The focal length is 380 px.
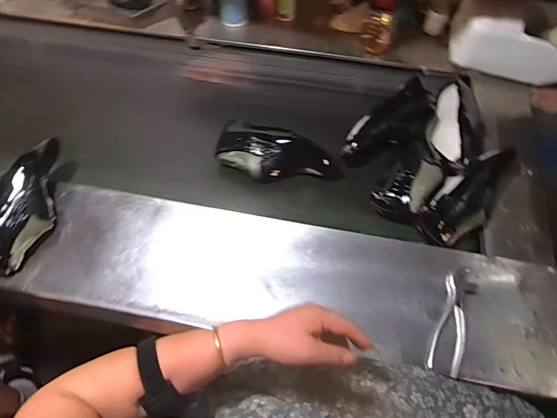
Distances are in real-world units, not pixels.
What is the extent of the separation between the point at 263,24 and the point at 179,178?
0.518 meters

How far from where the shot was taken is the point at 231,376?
0.514 metres

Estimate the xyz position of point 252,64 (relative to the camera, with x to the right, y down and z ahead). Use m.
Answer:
(-0.069, -0.388, 1.026)

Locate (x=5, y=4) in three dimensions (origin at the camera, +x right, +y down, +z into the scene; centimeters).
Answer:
(-77.2, -57.9, 108.3)

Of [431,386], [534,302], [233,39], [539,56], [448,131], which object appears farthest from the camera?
[233,39]

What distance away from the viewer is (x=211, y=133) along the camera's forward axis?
2.781 ft

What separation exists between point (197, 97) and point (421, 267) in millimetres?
574

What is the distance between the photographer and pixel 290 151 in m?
0.802

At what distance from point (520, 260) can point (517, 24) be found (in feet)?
1.673

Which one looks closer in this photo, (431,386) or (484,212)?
(431,386)

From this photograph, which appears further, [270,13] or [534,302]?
[270,13]

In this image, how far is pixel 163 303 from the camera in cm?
69.2

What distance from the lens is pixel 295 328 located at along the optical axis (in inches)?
17.14

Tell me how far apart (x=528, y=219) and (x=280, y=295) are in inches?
20.50

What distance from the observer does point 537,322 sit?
26.28 inches

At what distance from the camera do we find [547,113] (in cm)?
88.8

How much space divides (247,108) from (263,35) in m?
0.363

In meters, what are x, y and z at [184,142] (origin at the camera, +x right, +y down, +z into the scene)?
(-0.209, -0.148, 0.849)

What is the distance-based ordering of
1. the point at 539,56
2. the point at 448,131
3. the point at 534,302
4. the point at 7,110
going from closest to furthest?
the point at 534,302 < the point at 448,131 < the point at 539,56 < the point at 7,110

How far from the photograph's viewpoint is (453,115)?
0.788 m

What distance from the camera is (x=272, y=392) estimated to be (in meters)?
0.517

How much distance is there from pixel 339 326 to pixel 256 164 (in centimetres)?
44.1

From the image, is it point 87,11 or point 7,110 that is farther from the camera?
point 7,110
